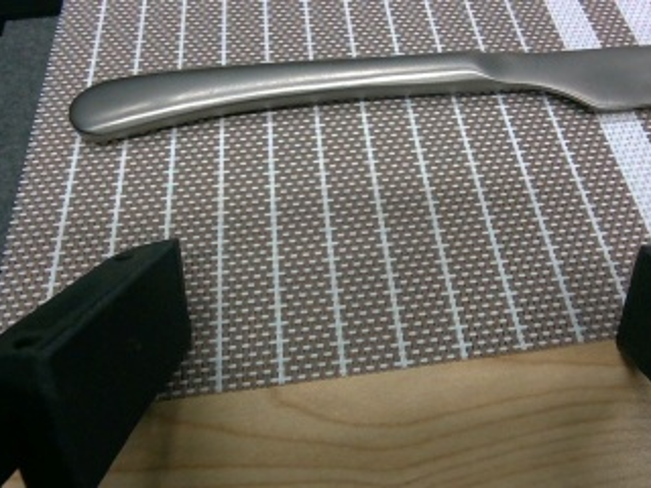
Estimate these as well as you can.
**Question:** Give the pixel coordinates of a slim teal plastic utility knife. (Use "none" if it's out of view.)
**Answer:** none

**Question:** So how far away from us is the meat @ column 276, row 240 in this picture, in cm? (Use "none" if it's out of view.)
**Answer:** none

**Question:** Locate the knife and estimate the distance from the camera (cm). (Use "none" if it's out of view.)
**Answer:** column 420, row 82, 11.8 cm

